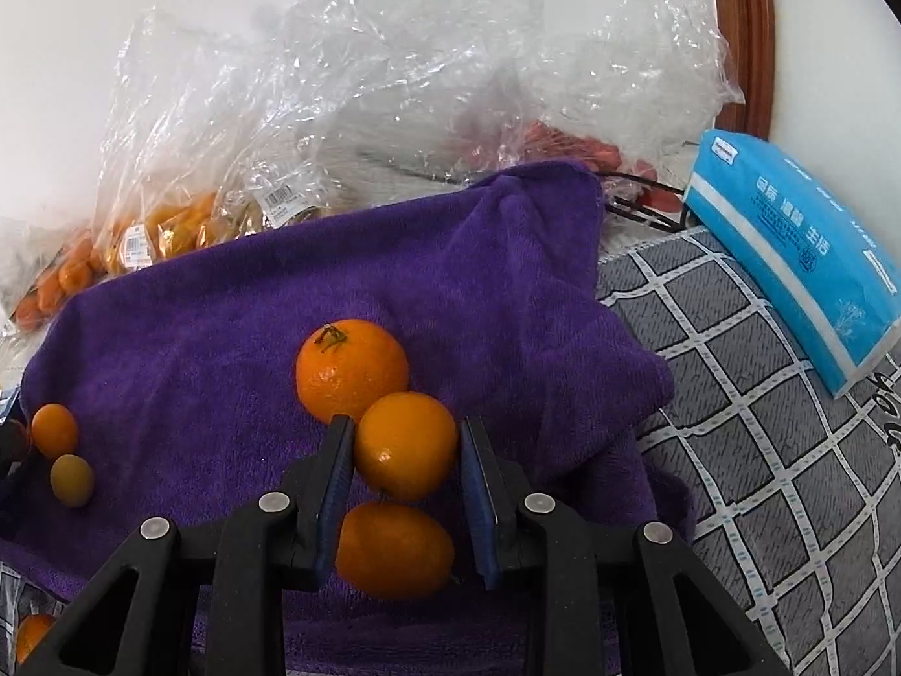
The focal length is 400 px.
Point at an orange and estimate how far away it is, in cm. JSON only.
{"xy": [405, 444], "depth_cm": 9.5}
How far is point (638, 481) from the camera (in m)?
0.090
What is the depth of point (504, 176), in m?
0.208
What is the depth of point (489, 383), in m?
0.156
